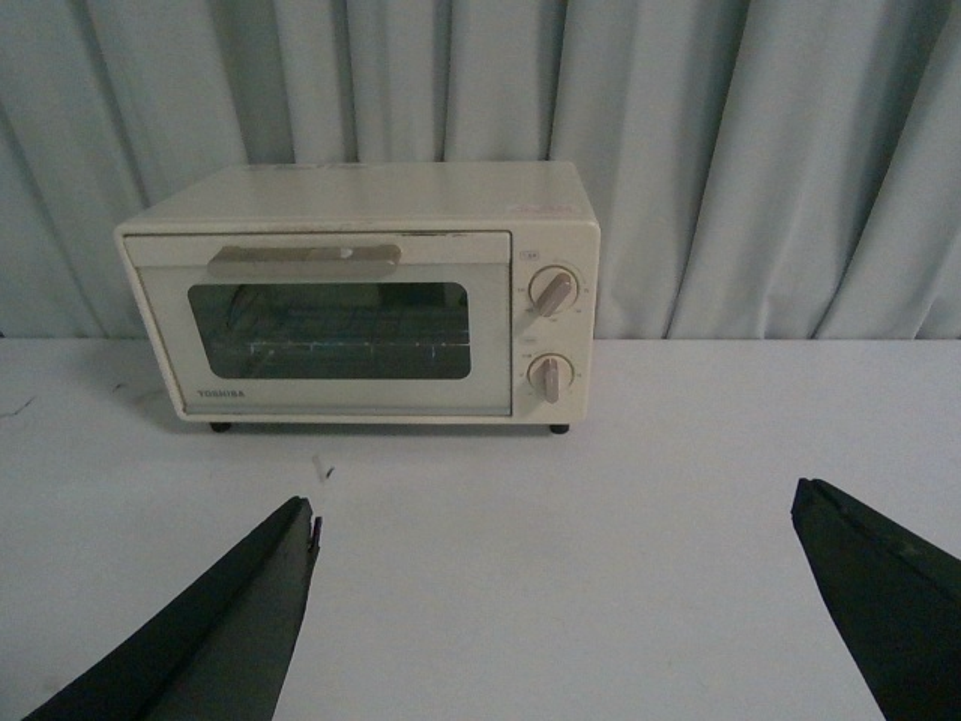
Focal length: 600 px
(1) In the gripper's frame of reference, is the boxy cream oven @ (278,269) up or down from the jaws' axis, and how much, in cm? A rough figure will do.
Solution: Go 7cm down.
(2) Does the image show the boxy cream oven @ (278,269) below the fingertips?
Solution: No.
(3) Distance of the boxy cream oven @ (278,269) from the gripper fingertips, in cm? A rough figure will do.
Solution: Around 33cm to the boxy cream oven @ (278,269).
